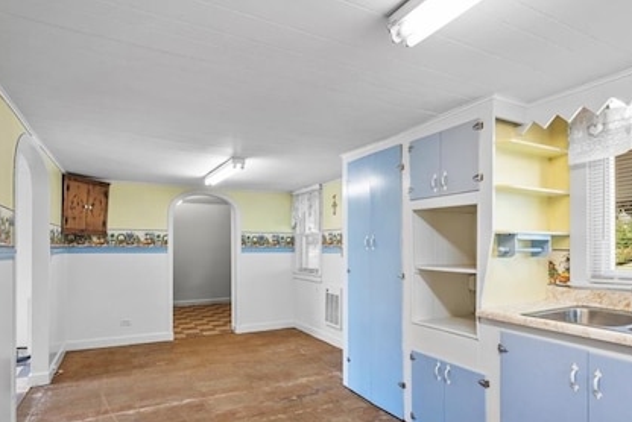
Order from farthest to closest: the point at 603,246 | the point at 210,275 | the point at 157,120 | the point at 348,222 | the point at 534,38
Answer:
the point at 210,275, the point at 348,222, the point at 157,120, the point at 603,246, the point at 534,38

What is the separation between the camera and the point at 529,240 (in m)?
2.53

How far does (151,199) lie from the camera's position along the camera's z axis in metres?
5.79

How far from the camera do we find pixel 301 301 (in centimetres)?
631

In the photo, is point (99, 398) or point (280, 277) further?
point (280, 277)

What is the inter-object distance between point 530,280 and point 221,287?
7.93m

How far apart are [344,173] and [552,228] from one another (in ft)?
6.17

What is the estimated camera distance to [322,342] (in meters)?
5.43

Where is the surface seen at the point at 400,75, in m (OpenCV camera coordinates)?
(0.46, -0.72, 2.18)

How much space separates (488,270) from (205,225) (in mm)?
7975

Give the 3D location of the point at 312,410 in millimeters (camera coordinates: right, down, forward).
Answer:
(-29, 1659, 3113)

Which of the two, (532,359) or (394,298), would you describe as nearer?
(532,359)

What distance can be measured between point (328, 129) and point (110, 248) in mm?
3892

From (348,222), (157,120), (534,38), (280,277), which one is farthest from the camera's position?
(280,277)

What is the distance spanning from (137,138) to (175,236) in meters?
6.07

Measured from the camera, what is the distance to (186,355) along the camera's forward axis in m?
4.84

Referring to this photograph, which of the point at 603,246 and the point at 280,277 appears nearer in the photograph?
the point at 603,246

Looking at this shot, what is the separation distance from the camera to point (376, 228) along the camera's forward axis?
132 inches

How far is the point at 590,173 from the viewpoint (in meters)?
2.51

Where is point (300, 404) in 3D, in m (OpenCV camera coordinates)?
(-0.13, 1.67, 3.24)

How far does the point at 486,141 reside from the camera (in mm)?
2464

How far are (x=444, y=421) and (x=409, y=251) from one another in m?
1.23

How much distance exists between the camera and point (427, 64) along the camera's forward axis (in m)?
2.05
